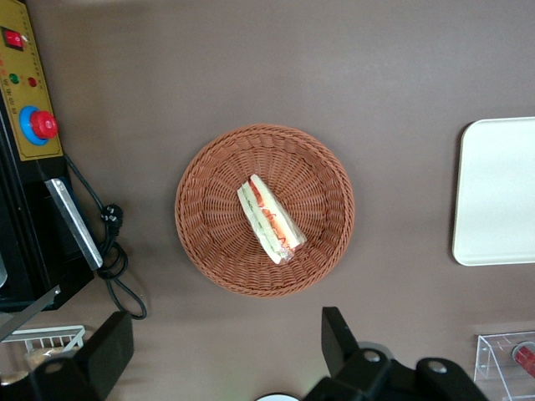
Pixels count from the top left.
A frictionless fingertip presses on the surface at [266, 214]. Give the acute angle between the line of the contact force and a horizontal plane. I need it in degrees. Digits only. 47
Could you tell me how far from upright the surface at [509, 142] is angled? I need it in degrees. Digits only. 90
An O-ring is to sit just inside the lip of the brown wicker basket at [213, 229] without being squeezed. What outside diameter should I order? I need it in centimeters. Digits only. 27.5
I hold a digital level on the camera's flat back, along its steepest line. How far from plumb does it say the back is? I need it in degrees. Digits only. 77
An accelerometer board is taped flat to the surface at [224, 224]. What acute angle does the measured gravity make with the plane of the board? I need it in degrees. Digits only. 88
